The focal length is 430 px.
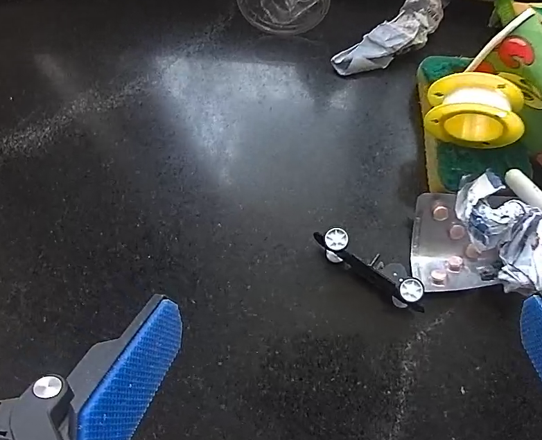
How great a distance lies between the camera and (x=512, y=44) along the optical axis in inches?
7.28

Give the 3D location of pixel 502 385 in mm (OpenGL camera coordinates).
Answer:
(133, -103, -214)

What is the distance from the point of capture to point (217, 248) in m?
0.26

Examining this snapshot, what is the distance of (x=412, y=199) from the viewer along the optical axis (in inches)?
10.08

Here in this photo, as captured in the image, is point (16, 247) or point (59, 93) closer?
point (16, 247)

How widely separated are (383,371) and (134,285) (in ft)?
0.52

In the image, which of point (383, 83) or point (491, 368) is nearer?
point (491, 368)

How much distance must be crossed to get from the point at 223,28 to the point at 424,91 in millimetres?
168

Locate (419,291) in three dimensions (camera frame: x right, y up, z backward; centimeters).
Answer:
(7.4, -3.7, -20.5)

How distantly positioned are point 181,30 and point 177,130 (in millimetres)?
96

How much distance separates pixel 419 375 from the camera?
22.4 centimetres

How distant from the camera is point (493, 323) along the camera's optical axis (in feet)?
0.74

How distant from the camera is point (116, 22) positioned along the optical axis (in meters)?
0.34

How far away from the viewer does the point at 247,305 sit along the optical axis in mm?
249

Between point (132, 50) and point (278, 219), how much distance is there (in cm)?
19.1

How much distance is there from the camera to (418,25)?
0.878 ft

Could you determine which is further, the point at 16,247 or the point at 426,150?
the point at 16,247
